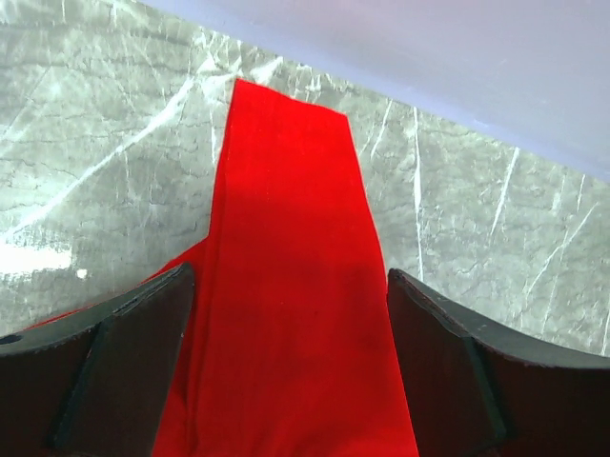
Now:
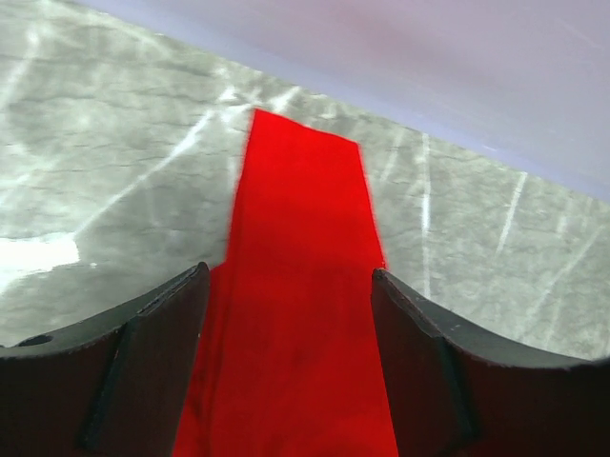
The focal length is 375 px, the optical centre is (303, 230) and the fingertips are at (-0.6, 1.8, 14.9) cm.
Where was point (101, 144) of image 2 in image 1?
[75, 114]
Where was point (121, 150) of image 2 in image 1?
[96, 121]
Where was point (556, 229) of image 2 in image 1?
[550, 206]
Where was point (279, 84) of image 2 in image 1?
[261, 54]
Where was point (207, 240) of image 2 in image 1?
[190, 215]
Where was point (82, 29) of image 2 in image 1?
out of view
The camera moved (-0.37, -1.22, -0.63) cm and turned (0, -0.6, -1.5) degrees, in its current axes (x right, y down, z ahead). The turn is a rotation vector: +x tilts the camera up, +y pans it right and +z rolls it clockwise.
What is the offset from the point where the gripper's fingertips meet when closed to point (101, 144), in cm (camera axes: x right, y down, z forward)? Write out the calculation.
Match in image 1: (75, 114)
Lens distortion: small
Without the rotation = (75, 114) rotated by (0, 0.6, 1.5) degrees = (83, 109)
Disparity in y = 109 - 144 = -35 px
Pixels from centre = 109 - 230 = -121 px
Depth = (focal length * move down - pixels from centre * move ahead) / disparity = (375 * (-1.22) - (-121) * (-0.63)) / (-35) = (-457.5 - 76.23) / (-35) = -533.73 / (-35) = 15.2 cm
Right of the camera ≈ -8.3 cm
Down from the camera ≈ -3.6 cm
From the fingertips = (right, down, depth) - fingertips = (-8.3, -3.6, 15.2) - (-0.6, 1.8, 14.9) = (-7.7, -5.4, 0.3) cm
Would the fingertips close on that exact spot? no
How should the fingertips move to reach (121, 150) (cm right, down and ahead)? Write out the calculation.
Match in image 1: (96, 121)
Lens distortion: small
Without the rotation = (96, 121) rotated by (0, 0.6, 1.5) degrees = (104, 116)
Disparity in y = 116 - 150 = -34 px
Pixels from centre = 116 - 230 = -114 px
Depth = (focal length * move down - pixels from centre * move ahead) / disparity = (375 * (-1.22) - (-114) * (-0.63)) / (-34) = (-457.5 - 71.82) / (-34) = -529.32 / (-34) = 15.6 cm
Right of the camera = (x - centre x) * depth / focal length = (121 - 303) * 15.6 / 375 = -7.6 cm
Down from the camera = (y - centre y) * depth / focal length = (150 - 230) * 15.6 / 375 = -3.3 cm
From the fingertips = (right, down, depth) - fingertips = (-7.6, -3.3, 15.6) - (-0.6, 1.8, 14.9) = (-7.0, -5.1, 0.7) cm
Would the fingertips close on that exact spot? no
